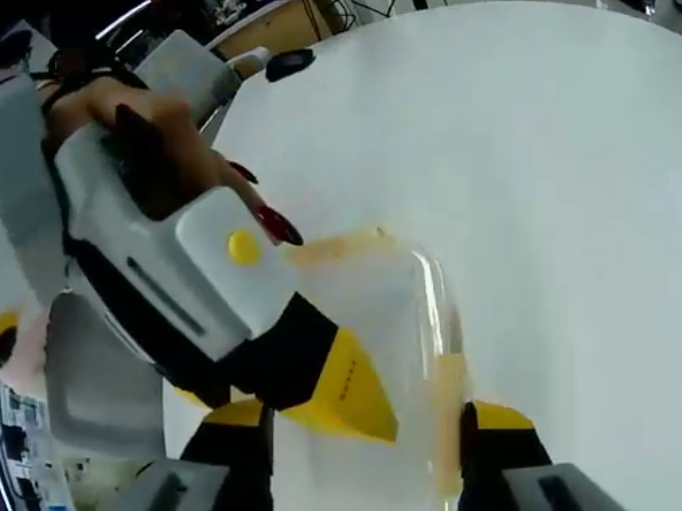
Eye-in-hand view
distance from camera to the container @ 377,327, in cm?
18.8 cm

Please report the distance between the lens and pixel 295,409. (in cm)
6.7 cm

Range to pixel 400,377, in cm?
17.0 cm

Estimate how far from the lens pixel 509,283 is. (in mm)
161 mm

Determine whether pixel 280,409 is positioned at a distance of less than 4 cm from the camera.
nope

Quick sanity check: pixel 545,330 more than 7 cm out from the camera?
yep

